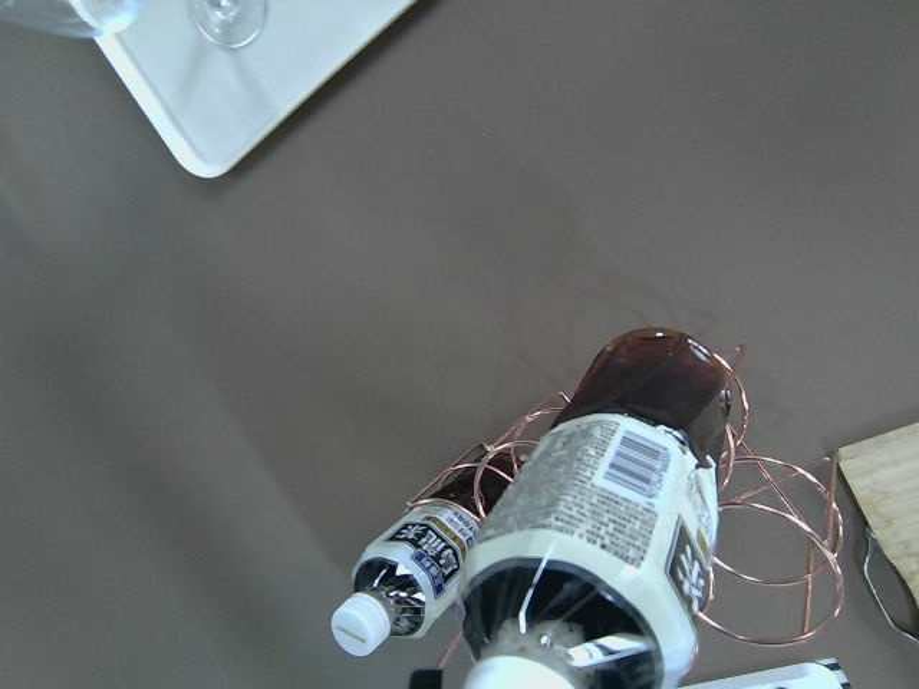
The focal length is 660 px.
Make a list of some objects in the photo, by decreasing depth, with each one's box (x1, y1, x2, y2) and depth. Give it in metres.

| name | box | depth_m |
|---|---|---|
| white tray | [96, 0, 414, 178] | 0.520 |
| copper wire rack | [406, 346, 843, 646] | 0.473 |
| wooden board | [839, 423, 919, 600] | 0.433 |
| small dark bottle | [332, 448, 514, 656] | 0.373 |
| small dark bottle | [461, 329, 729, 689] | 0.158 |

